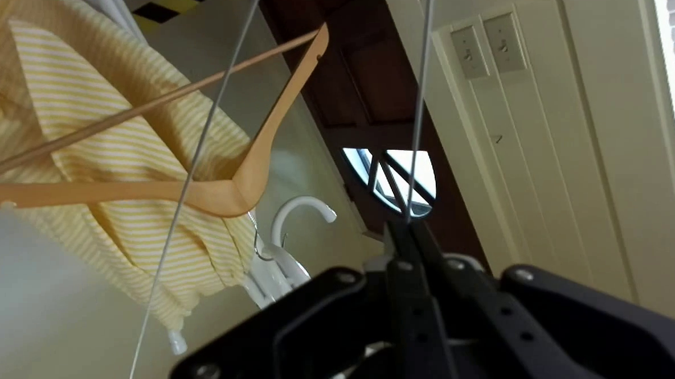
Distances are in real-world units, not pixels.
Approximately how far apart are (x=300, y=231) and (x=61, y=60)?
1.844 metres

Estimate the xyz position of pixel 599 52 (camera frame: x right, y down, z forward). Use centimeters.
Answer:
(45.6, -23.9, 73.1)

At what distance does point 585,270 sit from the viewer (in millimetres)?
1040

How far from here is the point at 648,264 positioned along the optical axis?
87.9 cm

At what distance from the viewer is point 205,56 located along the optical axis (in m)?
1.910

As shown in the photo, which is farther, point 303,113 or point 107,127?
point 303,113

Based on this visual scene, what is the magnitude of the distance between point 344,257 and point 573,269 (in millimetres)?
1410

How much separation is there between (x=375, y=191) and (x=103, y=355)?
131.2cm

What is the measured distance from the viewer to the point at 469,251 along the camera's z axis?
1429 millimetres

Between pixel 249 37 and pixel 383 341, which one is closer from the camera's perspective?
pixel 383 341

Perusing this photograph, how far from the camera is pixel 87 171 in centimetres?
40.7

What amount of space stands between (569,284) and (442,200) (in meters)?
1.319

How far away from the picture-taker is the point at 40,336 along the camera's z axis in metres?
1.538

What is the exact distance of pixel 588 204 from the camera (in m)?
0.928

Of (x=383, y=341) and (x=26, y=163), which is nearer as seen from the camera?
(x=383, y=341)

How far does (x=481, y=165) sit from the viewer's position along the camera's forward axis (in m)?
1.142

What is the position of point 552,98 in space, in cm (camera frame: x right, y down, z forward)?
(44.0, -18.7, 86.0)
